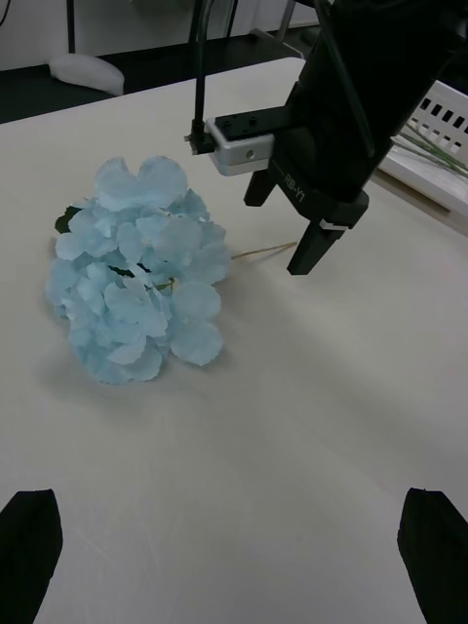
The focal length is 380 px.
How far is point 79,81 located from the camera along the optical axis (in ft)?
6.521

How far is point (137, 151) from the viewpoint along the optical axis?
502mm

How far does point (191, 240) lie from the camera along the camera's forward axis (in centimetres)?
27.2

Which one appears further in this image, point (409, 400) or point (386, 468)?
point (409, 400)

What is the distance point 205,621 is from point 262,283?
0.290 metres

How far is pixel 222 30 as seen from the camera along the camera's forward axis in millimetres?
3026

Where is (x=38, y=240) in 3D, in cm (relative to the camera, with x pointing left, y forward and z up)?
(18.4, 36.3, 6.9)

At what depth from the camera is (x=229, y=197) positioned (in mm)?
494

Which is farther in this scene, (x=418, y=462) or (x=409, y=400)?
(x=409, y=400)

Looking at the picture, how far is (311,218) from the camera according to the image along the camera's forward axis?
30.4cm

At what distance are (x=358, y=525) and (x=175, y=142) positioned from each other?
509mm

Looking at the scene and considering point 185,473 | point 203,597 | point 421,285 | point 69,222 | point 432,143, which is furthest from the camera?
point 432,143

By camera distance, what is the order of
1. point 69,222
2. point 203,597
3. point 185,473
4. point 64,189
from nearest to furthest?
1. point 203,597
2. point 185,473
3. point 69,222
4. point 64,189

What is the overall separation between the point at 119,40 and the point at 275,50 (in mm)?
1654

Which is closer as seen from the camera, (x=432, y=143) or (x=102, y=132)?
(x=102, y=132)

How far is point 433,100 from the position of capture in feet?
2.470

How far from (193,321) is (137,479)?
0.383 feet

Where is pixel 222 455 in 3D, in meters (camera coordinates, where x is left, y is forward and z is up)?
(0.007, 0.285, -0.107)

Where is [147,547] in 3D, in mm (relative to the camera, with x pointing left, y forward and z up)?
(52, 236, -147)

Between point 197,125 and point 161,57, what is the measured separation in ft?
9.198

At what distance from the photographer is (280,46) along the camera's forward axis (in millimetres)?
3349

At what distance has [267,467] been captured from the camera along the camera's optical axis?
288 mm

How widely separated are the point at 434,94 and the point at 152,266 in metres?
0.766
